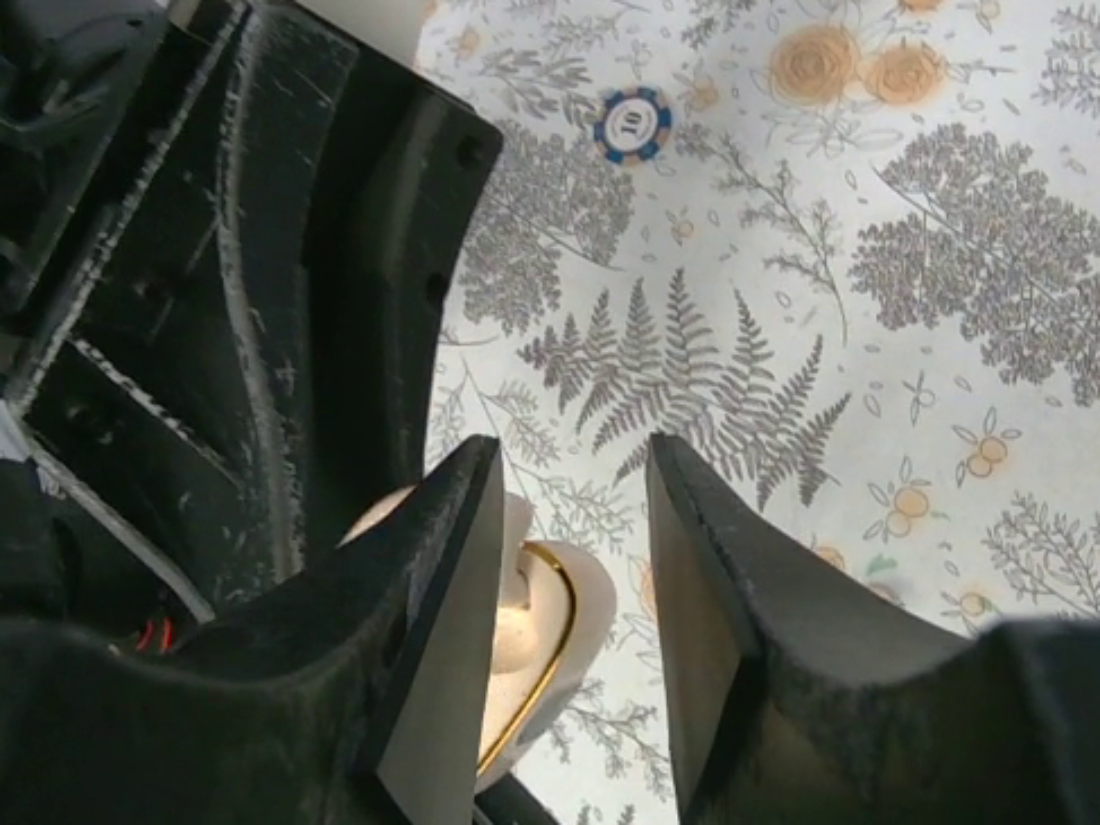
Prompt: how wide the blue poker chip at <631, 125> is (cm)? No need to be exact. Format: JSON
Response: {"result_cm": 4}

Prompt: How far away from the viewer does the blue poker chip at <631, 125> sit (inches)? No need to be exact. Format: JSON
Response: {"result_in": 19}

